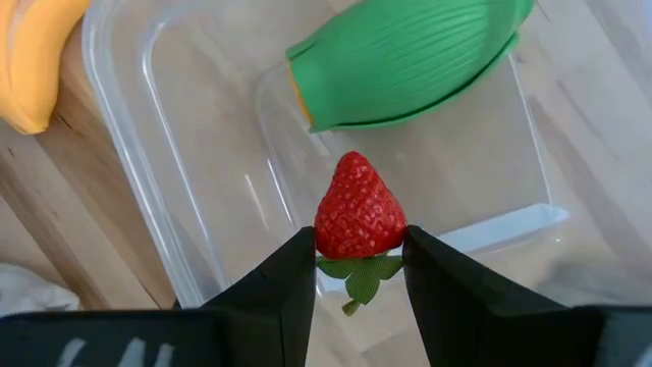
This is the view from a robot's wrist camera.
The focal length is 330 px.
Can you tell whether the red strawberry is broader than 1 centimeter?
Yes.
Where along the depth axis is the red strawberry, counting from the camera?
9.8 centimeters.
